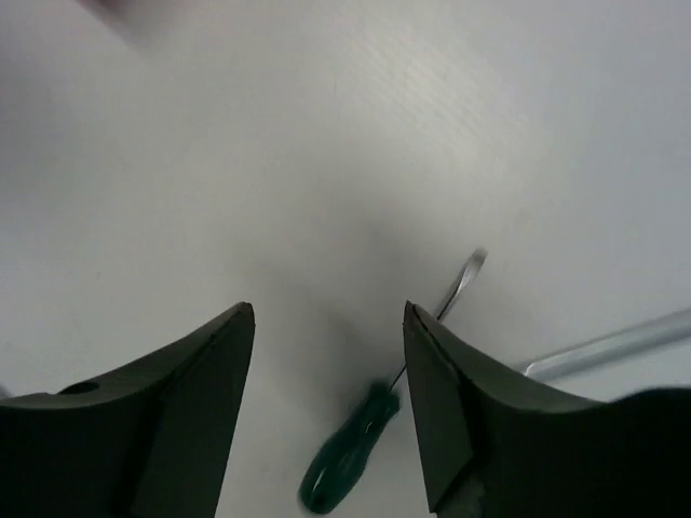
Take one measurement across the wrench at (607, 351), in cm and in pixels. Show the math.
True span ≈ 1.5 cm
Edge pixels: (603, 337), (611, 361)
Span in pixels = sqrt((611 - 603)^2 + (361 - 337)^2) = 25 px
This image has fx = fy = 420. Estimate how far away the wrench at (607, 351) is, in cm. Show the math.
Depth = focal length * true span / span in pixels = 420 * 1.5 / 25 = 25.2 cm
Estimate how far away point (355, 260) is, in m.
0.26
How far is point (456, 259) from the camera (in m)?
0.25
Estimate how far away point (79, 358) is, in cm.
30.9
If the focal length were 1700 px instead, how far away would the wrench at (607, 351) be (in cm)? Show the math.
Depth = focal length * true span / span in pixels = 1700 * 1.5 / 25 = 102.0 cm
